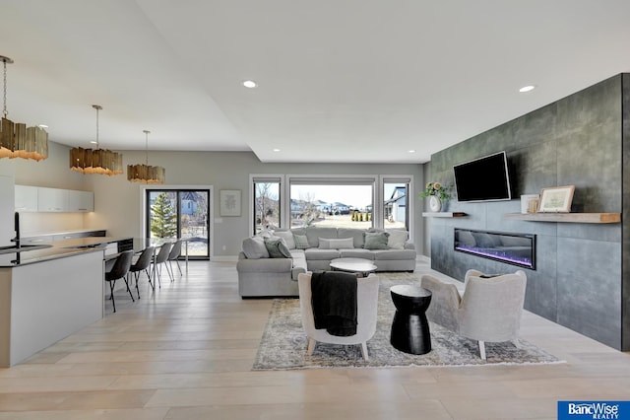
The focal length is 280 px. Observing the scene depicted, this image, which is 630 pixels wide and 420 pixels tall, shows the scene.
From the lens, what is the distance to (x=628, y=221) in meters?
2.53

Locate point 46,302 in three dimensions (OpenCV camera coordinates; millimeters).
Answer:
(-2607, 894, 2680)

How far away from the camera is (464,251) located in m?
4.89

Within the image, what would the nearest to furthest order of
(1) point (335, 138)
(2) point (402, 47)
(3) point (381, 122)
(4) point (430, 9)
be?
(4) point (430, 9), (2) point (402, 47), (3) point (381, 122), (1) point (335, 138)

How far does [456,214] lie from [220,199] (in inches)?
213

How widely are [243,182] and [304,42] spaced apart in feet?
17.8

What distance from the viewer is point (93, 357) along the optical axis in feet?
8.11

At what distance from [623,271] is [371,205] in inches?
199

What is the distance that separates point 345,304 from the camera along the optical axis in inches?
90.7

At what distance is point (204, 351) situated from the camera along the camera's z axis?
2.58 meters

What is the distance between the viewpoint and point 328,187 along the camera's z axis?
7375 millimetres

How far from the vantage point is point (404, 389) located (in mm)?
2020

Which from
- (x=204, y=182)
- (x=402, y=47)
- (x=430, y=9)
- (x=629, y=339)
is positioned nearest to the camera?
(x=430, y=9)

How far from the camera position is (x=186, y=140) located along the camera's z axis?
6.01 metres

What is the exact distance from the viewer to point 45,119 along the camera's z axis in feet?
15.3

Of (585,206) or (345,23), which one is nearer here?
(345,23)

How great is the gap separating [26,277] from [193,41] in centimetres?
256

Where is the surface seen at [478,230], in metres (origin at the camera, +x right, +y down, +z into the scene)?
(2.70, 0.33, 4.54)

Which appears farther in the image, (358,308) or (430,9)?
(358,308)

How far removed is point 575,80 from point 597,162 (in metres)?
0.83

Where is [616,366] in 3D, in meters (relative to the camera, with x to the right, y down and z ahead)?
(2.52, 1.30, 2.30)

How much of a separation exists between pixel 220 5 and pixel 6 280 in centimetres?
285

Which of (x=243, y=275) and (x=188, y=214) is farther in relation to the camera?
(x=188, y=214)
